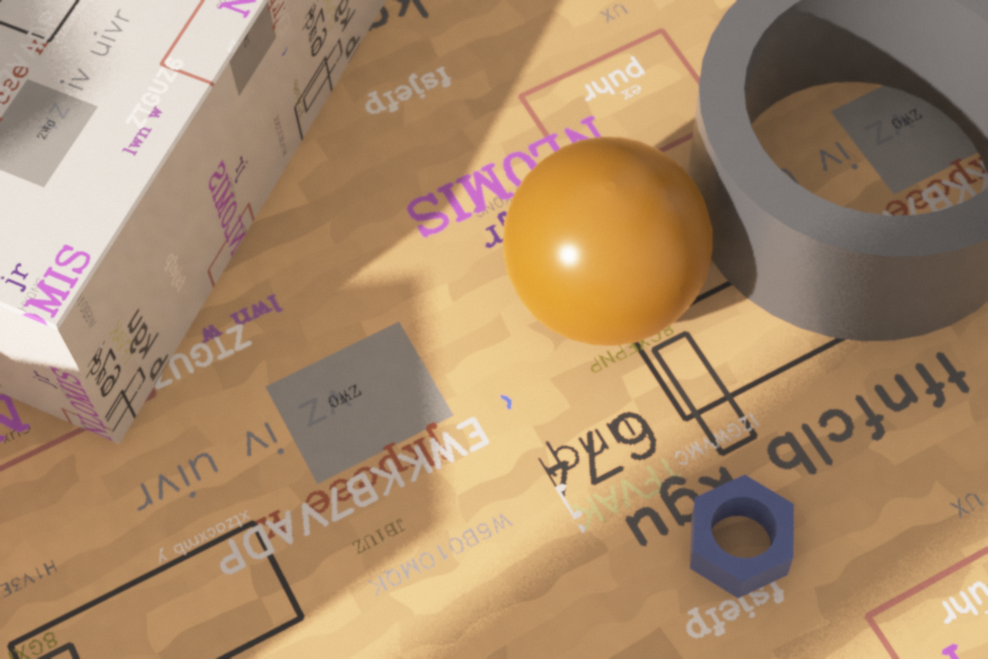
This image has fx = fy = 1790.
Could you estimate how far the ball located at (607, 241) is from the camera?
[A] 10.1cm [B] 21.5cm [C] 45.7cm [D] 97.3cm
C
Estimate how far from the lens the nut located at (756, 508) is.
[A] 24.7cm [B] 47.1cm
B
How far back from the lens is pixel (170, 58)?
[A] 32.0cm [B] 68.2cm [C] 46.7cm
C
